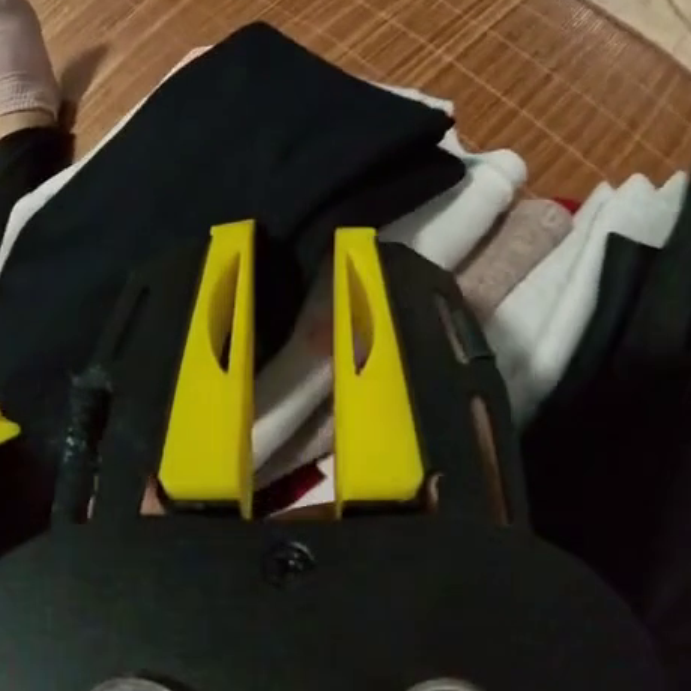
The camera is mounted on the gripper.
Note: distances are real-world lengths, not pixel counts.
<question>distance the spot at (397,455) and the spot at (104,6)</question>
<answer>In the real scene, the spot at (397,455) and the spot at (104,6) are separated by 27.1 in, point to point.</answer>
<question>How far apart, point to point, are the spot at (503,48) and the spot at (122,87)?</question>
<answer>The distance separating the spot at (503,48) and the spot at (122,87) is roughly 16.5 in.</answer>
<question>What depth would a depth sensor at the camera report for the spot at (104,6)?</question>
<answer>From the lens, the spot at (104,6) is about 15.8 in away.</answer>
<question>What distance is the spot at (146,0) from the camera at?</question>
<answer>The spot at (146,0) is at a depth of 15.2 in.</answer>
<question>How far is the spot at (226,618) from me, looking through this camera?</question>
<answer>The spot at (226,618) has a depth from the camera of 1.9 in.</answer>
<question>camera to the spot at (397,455) distance pls</question>
<answer>The spot at (397,455) lies at roughly 2.8 in from the camera.</answer>
<question>camera to the spot at (122,87) distance pls</question>
<answer>In this image, the depth of the spot at (122,87) is roughly 14.7 in.</answer>
<question>Going by depth from the camera, is the spot at (503,48) the nearer one relative to the spot at (150,68)? Yes or no?</question>
<answer>Yes</answer>
